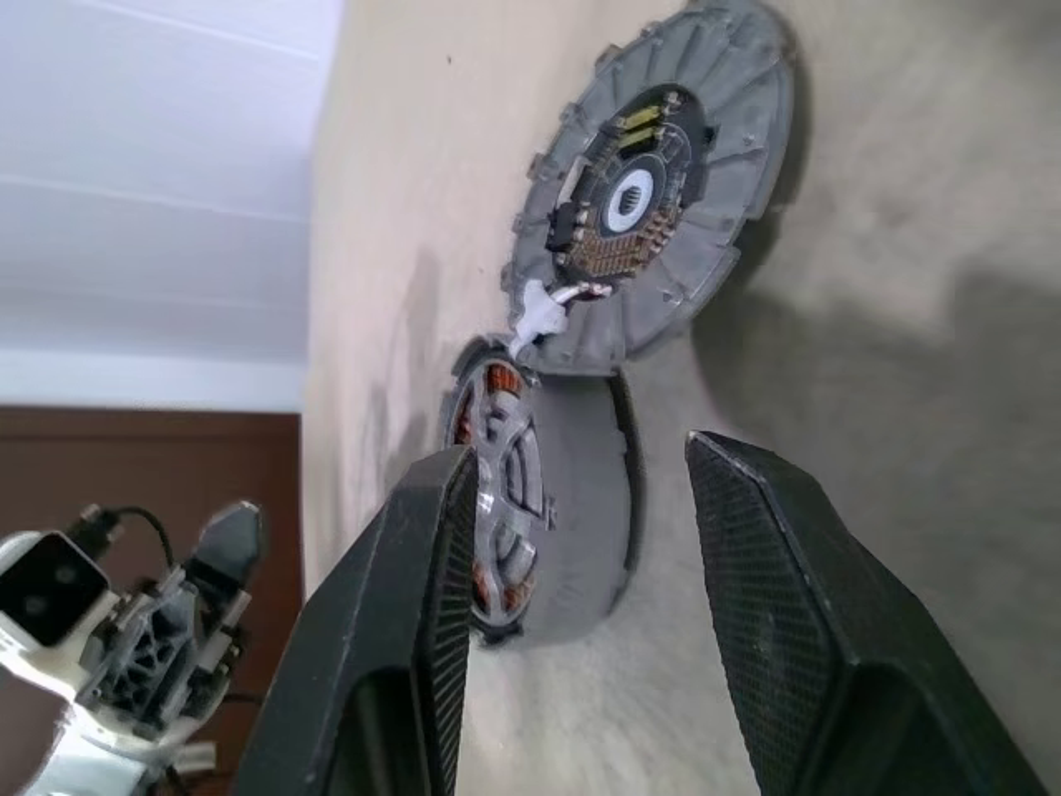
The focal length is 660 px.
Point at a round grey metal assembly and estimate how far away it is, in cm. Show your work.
Position in the image: (551, 438)
Edge pixels: (528, 371), (572, 638)
Apparent span = sqrt((572 - 528)^2 + (638 - 371)^2) = 271 px
Physical span ≈ 6.4 cm
Depth = focal length * physical span / apparent span = 660 * 6.4 / 271 = 15.6 cm
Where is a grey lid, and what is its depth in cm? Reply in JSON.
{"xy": [720, 50], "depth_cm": 11.7}
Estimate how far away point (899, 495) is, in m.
0.090
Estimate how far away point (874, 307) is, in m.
0.095
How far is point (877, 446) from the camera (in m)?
0.093
